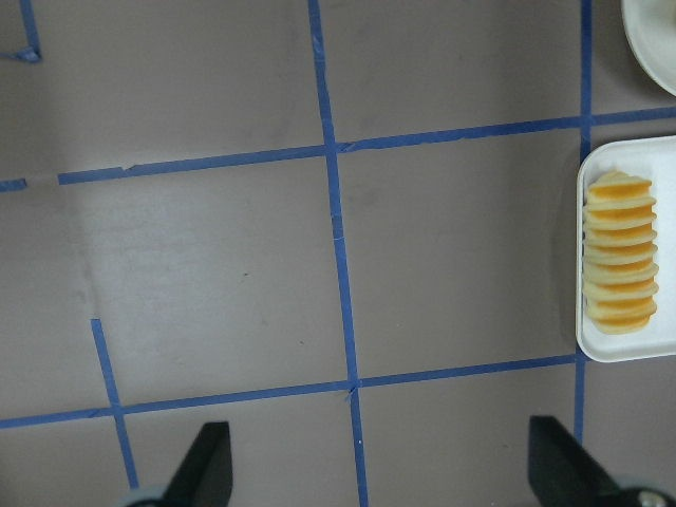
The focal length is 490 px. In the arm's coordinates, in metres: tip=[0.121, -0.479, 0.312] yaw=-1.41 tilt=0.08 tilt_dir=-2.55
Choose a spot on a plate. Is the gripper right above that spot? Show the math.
Plate: at (649, 158)
Where the gripper would land: (342, 254)
Offset right in the image ≈ 0.292 m
Offset up in the image ≈ 0.083 m
Image right, in the arm's axes = (cos(yaw), sin(yaw)) = (cos(-1.41), sin(-1.41)) = (0.160, -0.987)
Image up, in the arm's axes = (-sin(yaw), cos(yaw)) = (0.987, 0.160)
Move = offset right × image right + offset up × image up = 0.292 × (0.160, -0.987) + 0.083 × (0.987, 0.160) = (0.129, -0.275) m
Target = tip + move = (0.121, -0.479) + (0.129, -0.275) = (0.250, -0.754) m
Distance to move = √(0.129² + (-0.275)²) = 0.304 m
Lined up (within 0.02 m)? 0.304 ≥ 0.02, so no
